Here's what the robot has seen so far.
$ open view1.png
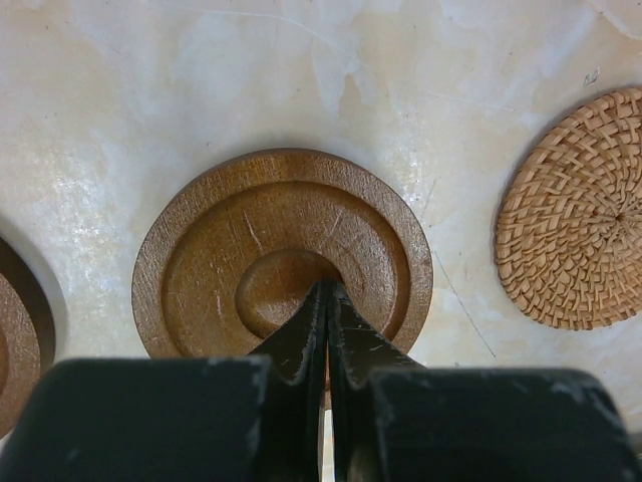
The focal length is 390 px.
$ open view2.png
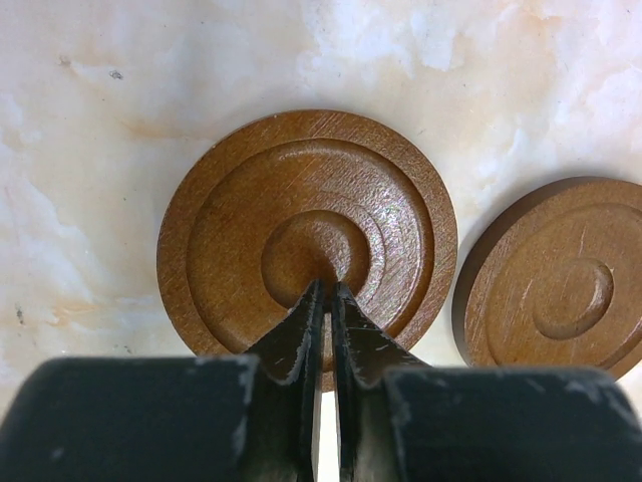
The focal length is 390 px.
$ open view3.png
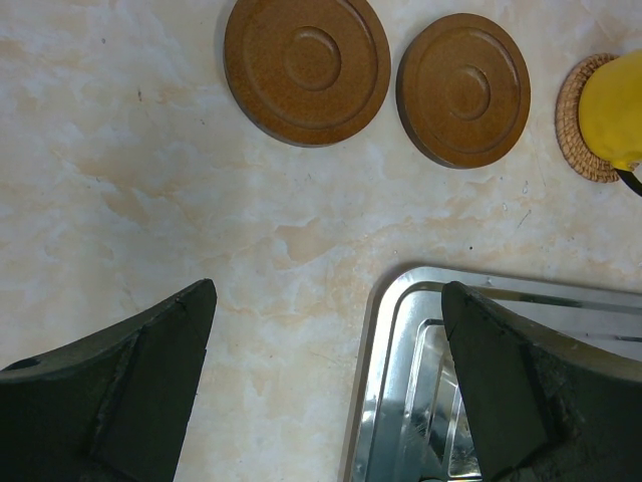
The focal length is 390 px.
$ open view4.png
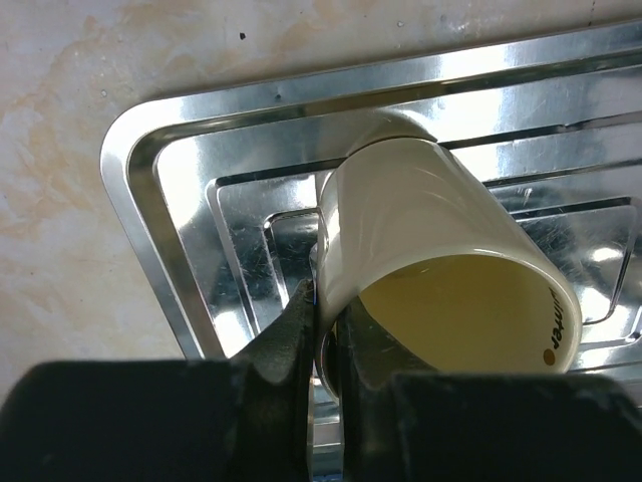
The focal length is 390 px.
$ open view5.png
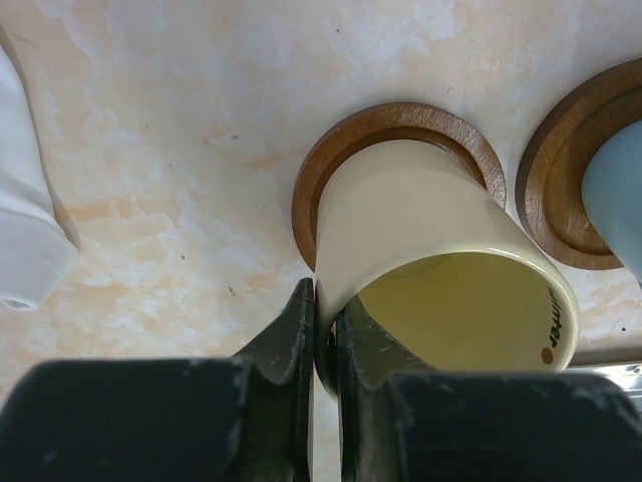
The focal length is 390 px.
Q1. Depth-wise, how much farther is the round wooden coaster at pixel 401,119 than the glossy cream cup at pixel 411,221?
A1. Roughly 2.4 inches.

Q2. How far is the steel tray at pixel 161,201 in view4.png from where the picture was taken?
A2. Roughly 7.5 inches.

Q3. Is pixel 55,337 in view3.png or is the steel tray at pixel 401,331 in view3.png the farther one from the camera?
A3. The steel tray at pixel 401,331 in view3.png.

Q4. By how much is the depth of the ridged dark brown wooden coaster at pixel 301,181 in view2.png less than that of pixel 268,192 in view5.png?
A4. 2.8 inches.

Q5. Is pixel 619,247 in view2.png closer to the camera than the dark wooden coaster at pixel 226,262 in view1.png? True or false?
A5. False.

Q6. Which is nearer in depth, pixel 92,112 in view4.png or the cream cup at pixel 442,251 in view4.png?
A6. The cream cup at pixel 442,251 in view4.png.

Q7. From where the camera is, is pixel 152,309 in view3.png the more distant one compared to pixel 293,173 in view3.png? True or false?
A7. False.

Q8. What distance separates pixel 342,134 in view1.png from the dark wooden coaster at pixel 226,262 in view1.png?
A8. Roughly 2.3 inches.

